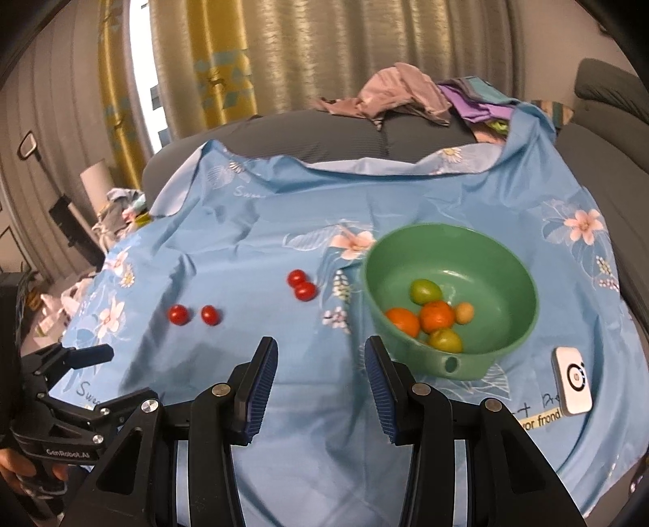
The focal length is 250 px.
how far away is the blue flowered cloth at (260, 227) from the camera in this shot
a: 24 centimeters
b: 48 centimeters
b: 48 centimeters
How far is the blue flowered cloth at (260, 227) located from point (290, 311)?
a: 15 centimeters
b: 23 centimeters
b: 23 centimeters
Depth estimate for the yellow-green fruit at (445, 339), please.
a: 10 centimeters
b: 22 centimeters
b: 22 centimeters
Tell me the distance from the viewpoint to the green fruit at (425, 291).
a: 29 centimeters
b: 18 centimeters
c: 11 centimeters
a: 29 centimeters
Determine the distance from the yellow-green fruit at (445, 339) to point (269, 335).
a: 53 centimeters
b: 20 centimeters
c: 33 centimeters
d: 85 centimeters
b: 20 centimeters
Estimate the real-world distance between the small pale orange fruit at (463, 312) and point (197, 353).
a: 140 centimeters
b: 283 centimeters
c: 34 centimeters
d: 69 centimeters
c: 34 centimeters
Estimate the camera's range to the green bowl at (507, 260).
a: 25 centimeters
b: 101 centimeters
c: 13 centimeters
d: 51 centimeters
a: 25 centimeters
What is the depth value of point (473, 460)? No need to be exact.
5 centimeters
